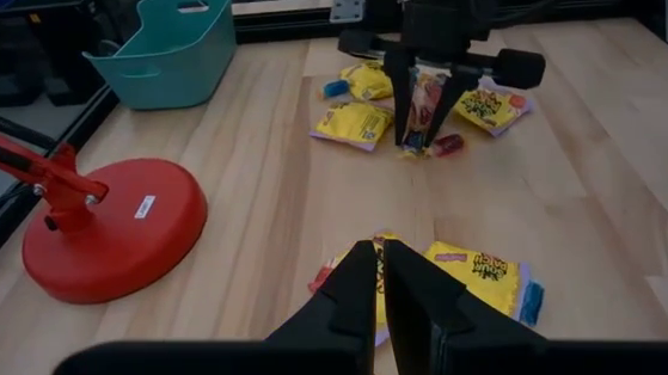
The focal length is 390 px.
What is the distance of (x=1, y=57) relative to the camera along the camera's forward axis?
217.2cm

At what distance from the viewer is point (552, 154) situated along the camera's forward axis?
366mm

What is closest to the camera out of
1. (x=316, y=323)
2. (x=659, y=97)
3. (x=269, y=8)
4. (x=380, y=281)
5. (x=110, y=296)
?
(x=316, y=323)

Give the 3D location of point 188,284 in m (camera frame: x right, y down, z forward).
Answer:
(-0.114, 0.076, 0.301)

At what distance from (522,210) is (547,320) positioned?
9.9 cm

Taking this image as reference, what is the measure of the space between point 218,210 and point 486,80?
330 millimetres

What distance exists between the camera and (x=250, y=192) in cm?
36.9

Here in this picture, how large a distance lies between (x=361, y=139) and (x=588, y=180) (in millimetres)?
210

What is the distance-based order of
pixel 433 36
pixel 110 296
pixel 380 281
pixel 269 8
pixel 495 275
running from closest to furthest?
pixel 380 281 → pixel 495 275 → pixel 110 296 → pixel 433 36 → pixel 269 8

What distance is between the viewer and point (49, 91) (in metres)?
2.197

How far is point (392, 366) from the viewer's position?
9.49 inches

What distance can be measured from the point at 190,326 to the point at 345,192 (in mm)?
168

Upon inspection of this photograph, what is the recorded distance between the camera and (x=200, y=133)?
449 mm

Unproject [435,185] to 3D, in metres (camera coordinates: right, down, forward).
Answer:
(0.093, -0.002, 0.351)

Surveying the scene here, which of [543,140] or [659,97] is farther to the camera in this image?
[659,97]

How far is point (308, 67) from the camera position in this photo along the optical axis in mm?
538

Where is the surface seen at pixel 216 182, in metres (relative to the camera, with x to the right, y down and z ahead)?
(-0.116, -0.005, 0.385)

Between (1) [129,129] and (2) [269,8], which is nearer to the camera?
(1) [129,129]

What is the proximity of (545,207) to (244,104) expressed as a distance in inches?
13.94

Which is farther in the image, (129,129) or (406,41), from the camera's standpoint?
(129,129)

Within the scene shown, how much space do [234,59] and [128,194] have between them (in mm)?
312

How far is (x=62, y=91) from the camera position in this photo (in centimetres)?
221.2

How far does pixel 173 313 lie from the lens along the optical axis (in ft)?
0.933
